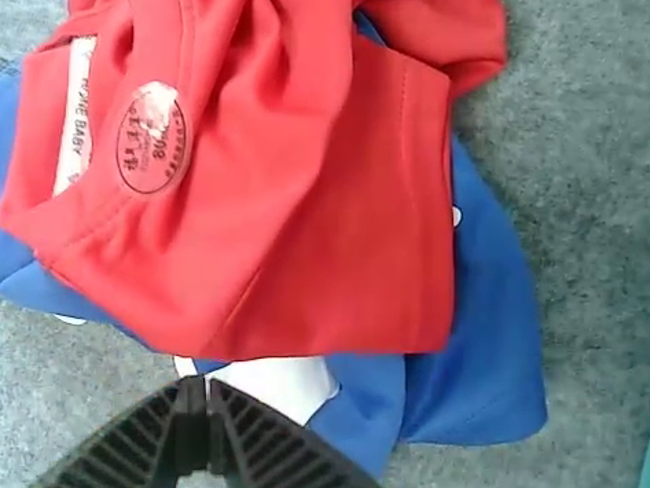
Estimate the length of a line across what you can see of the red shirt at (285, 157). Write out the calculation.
Physical span ≈ 15.3 cm
Edges: (13, 157), (448, 157)
Apparent span = 448 - 13 = 435 px
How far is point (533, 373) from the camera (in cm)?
22.7
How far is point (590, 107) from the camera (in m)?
0.261
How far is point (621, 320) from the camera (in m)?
0.259
